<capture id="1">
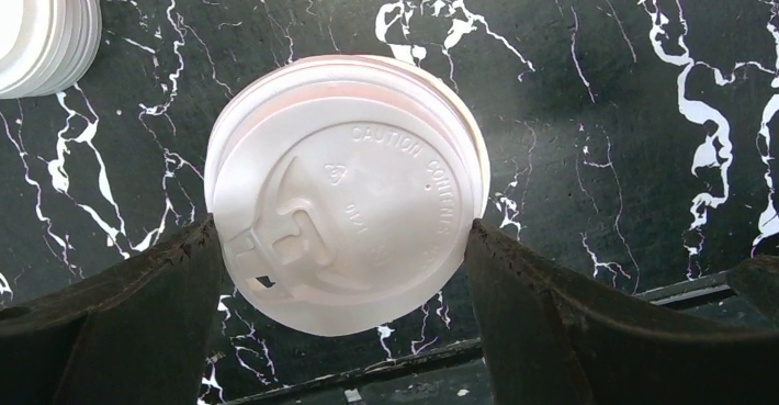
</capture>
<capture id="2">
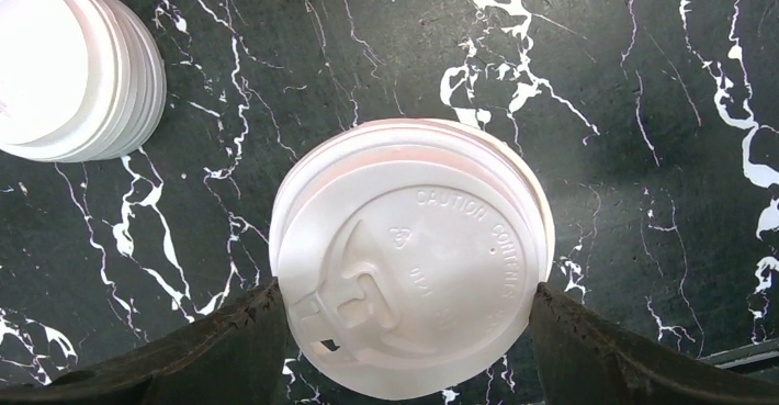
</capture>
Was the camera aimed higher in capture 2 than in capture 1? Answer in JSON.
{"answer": "yes"}

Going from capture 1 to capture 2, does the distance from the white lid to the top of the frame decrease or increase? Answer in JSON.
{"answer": "increase"}

